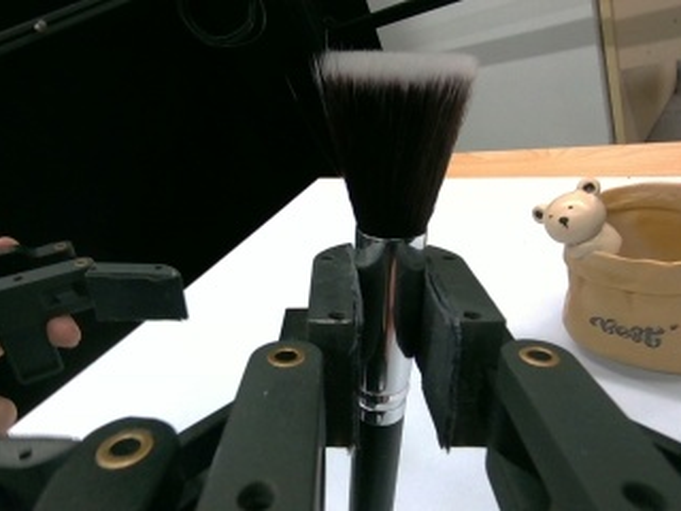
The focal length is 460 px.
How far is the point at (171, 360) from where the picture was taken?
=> 43.9 cm
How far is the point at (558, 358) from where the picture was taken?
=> 6.7 cm
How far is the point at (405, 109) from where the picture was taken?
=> 6.7 cm
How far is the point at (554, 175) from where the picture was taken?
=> 46.3 cm
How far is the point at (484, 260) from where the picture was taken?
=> 37.3 cm
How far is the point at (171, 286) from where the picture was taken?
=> 18.8 cm
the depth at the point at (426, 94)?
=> 6.5 cm
